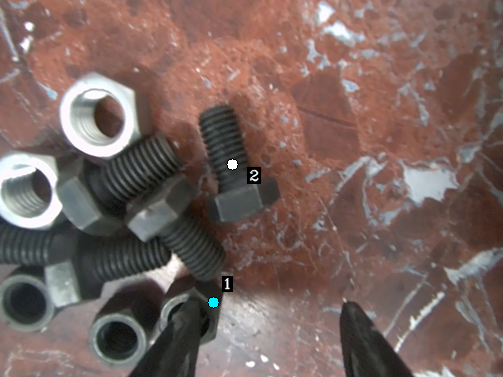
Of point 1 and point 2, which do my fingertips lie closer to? point 1
